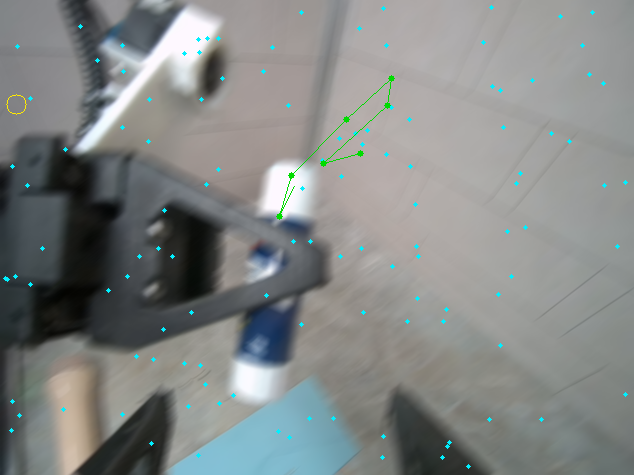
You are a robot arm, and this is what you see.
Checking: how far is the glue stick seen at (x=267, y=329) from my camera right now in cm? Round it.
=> 10
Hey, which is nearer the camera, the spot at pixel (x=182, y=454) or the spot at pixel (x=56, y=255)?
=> spot at pixel (x=56, y=255)
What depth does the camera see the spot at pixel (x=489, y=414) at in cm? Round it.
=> 45
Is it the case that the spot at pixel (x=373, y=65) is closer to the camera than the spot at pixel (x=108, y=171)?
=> no
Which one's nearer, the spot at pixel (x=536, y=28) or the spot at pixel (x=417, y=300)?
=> spot at pixel (x=536, y=28)
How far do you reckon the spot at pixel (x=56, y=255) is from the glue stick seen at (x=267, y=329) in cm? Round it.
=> 7
